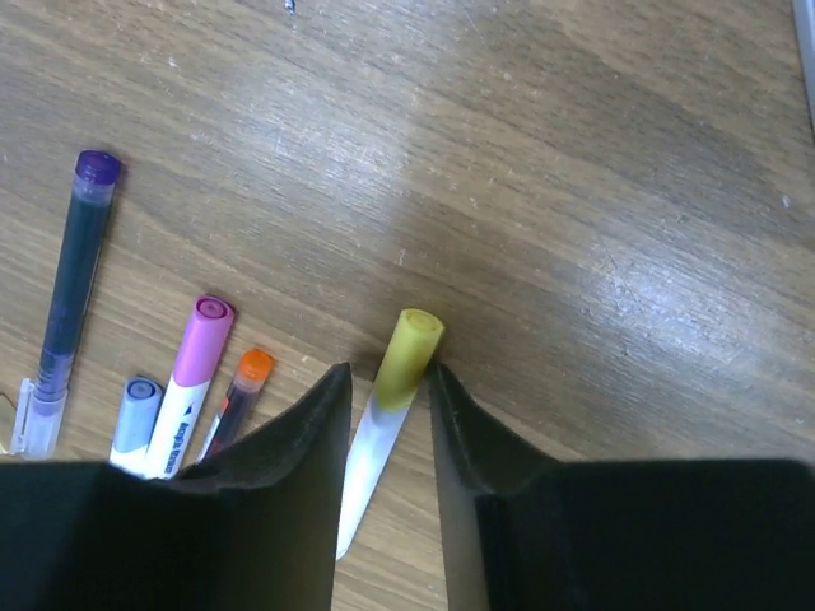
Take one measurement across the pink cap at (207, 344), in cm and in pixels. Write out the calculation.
Physical size ≈ 1.1 cm
Edge pixels: (184, 336), (221, 349)
Size in pixels = √((221 - 184)² + (349 - 336)²) = 39 px
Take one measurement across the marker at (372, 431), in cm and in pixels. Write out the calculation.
Physical size ≈ 1.2 cm
Edge pixels: (358, 426), (394, 440)
Size in pixels = √((394 - 358)² + (440 - 426)²) = 39 px
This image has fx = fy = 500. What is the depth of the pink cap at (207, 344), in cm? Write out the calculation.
Depth = focal length × physical size / size in pixels = 500 × 1.1 / 39 = 14.1 cm
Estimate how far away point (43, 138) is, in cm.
13.8
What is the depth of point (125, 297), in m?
0.161
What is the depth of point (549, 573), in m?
0.033
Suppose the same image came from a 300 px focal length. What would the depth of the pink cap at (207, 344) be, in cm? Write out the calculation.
Depth = focal length × physical size / size in pixels = 300 × 1.1 / 39 = 8.5 cm
